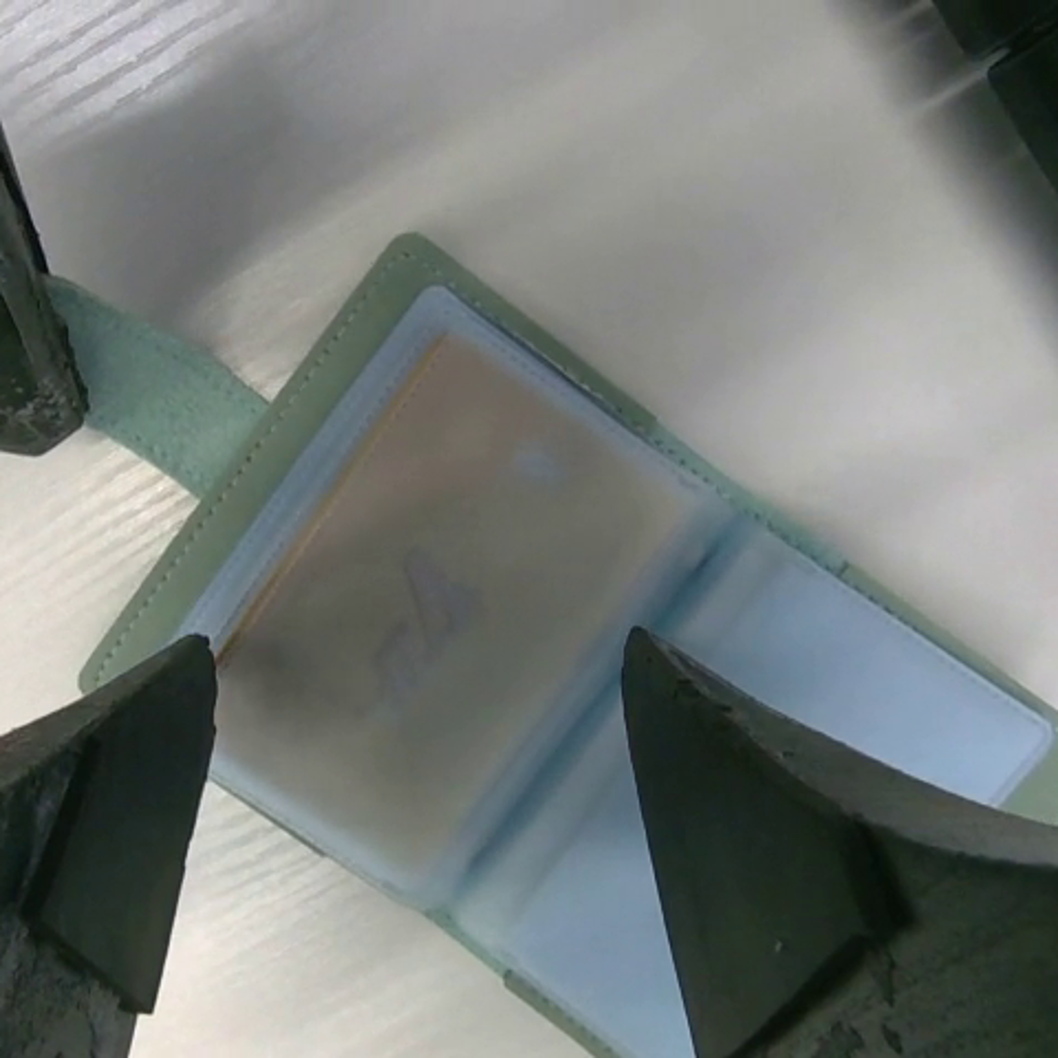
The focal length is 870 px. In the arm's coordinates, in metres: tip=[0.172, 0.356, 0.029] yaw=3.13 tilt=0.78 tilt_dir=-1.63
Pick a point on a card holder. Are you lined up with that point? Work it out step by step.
Card holder: pixel (422, 567)
Spot straight below the gripper: (419, 645)
Error right in the picture ≈ 0.000 m
Error up in the picture ≈ 0.014 m
Picture right, in the arm's axes = (cos(yaw), sin(yaw)) = (cos(3.13), sin(3.13)) = (-1.000, 0.012)
Picture up, in the arm's axes = (-sin(yaw), cos(yaw)) = (-0.012, -1.000)
Move = error right × picture right + error up × picture up = 0.000 × (-1.000, 0.012) + 0.014 × (-0.012, -1.000) = (0.000, -0.014) m
Target = tip + move = (0.172, 0.356) + (0.000, -0.014) = (0.172, 0.342) m
Distance to move = √(0.000² + (-0.014)²) = 0.014 m
Lined up (within 0.02 m)? 0.014 < 0.02, so yes
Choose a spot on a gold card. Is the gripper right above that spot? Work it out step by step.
Gold card: pixel (490, 534)
Spot straight below the gripper: (419, 645)
Error right in the picture ≈ 0.012 m
Error up in the picture ≈ 0.020 m
Picture right, in the arm's axes = (cos(yaw), sin(yaw)) = (cos(3.13), sin(3.13)) = (-1.000, 0.012)
Picture up, in the arm's axes = (-sin(yaw), cos(yaw)) = (-0.012, -1.000)
Move = error right × picture right + error up × picture up = 0.012 × (-1.000, 0.012) + 0.020 × (-0.012, -1.000) = (-0.012, -0.020) m
Target = tip + move = (0.172, 0.356) + (-0.012, -0.020) = (0.160, 0.336) m
Distance to move = √((-0.012)² + (-0.020)²) = 0.023 m
Lined up (within 0.02 m)? 0.023 ≥ 0.02, so no
